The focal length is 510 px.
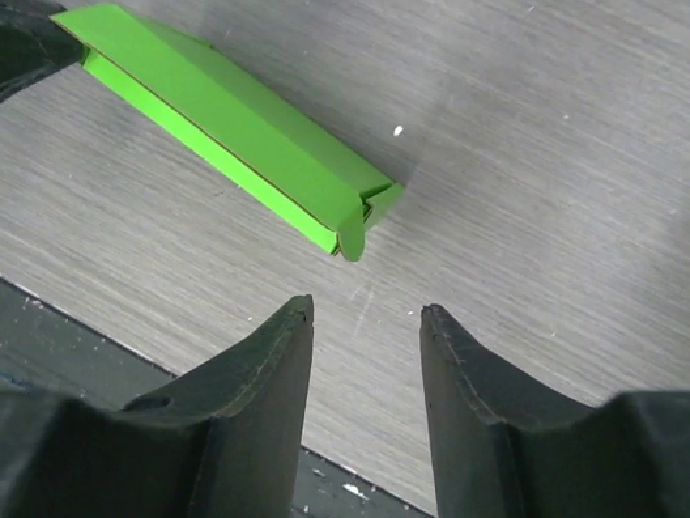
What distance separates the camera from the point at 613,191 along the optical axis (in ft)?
0.797

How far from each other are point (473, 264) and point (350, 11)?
0.467 ft

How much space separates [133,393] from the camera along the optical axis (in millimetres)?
329

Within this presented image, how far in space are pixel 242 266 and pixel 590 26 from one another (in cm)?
21.6

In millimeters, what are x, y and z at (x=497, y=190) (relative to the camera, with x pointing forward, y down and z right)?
(255, -35, 77)

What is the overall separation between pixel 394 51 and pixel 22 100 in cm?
21.4

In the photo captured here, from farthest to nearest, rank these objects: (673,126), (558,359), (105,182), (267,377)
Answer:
(105,182), (558,359), (673,126), (267,377)

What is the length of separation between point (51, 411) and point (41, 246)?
32.8 centimetres

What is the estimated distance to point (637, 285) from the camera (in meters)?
0.250

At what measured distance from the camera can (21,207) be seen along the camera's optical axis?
316mm

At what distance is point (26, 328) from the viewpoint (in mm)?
335

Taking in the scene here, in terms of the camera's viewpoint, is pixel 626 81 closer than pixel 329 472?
Yes

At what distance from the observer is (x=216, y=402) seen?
0.077 metres

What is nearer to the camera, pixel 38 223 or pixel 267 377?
pixel 267 377

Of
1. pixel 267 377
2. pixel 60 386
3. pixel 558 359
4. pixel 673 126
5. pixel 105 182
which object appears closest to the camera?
pixel 267 377

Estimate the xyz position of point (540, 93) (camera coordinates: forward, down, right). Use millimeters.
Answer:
(240, -80, 95)

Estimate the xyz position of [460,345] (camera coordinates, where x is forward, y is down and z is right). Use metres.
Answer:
(0.106, 0.018, 0.024)

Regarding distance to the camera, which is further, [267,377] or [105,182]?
[105,182]

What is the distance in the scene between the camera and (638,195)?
0.791 ft

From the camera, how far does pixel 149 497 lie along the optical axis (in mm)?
50

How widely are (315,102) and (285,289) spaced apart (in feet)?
0.339

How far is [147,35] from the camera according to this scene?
0.193 metres

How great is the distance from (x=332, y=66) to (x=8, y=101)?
0.192m
